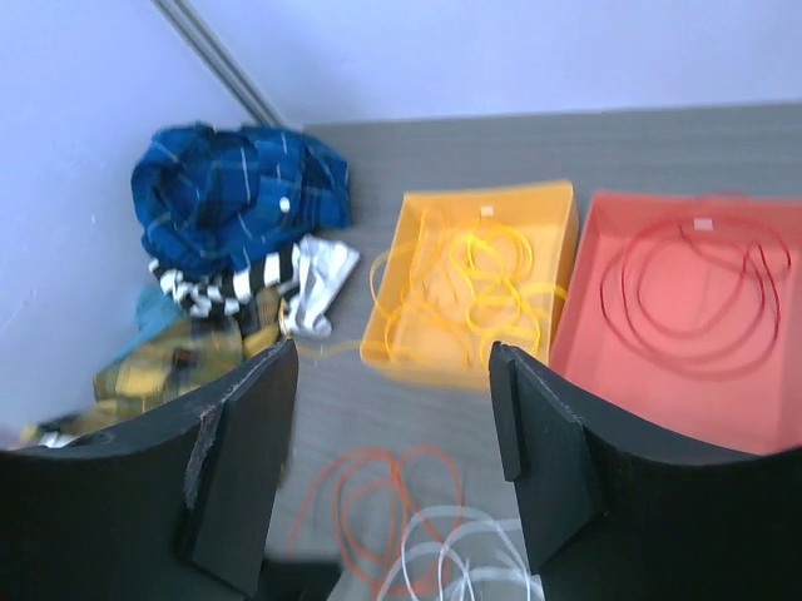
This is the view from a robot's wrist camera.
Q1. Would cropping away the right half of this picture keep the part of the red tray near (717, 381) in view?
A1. no

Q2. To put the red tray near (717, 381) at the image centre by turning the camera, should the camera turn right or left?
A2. right

